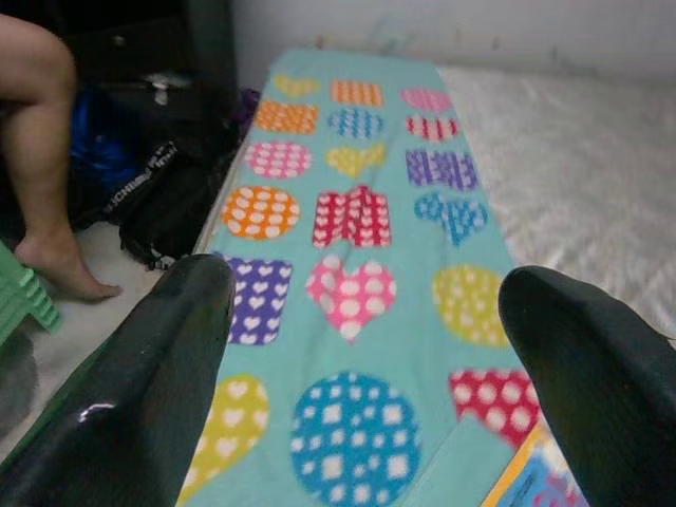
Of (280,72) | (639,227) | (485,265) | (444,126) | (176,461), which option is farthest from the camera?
(280,72)

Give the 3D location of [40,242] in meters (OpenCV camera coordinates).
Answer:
(-0.627, -0.022, 0.894)

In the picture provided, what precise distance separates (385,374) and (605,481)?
41.5 centimetres

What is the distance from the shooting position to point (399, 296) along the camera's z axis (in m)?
0.559

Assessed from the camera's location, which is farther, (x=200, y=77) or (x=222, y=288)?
(x=200, y=77)

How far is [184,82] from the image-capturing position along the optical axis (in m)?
1.031

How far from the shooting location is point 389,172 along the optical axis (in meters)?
0.790

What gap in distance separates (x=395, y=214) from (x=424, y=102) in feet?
1.589

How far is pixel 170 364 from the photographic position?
0.066 m

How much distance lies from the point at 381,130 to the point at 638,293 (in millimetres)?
553

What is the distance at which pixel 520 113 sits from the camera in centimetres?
107.1

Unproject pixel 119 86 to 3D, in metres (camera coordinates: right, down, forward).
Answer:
(-0.536, -0.403, 1.036)

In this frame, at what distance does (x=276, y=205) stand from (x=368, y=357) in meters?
0.310

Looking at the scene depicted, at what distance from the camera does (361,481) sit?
0.385 meters

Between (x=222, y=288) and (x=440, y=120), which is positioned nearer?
(x=222, y=288)

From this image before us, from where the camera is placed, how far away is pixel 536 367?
0.089 metres

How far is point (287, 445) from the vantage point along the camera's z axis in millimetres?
407

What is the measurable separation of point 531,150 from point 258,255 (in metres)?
0.651

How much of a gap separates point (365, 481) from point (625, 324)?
371mm

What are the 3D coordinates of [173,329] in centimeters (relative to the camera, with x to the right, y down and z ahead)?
(-2.7, 1.2, 6.9)

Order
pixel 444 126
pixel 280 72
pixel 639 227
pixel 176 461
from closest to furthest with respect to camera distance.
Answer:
1. pixel 176 461
2. pixel 639 227
3. pixel 444 126
4. pixel 280 72

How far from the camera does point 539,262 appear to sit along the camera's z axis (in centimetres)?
64.2

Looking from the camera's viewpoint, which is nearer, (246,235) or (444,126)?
(246,235)
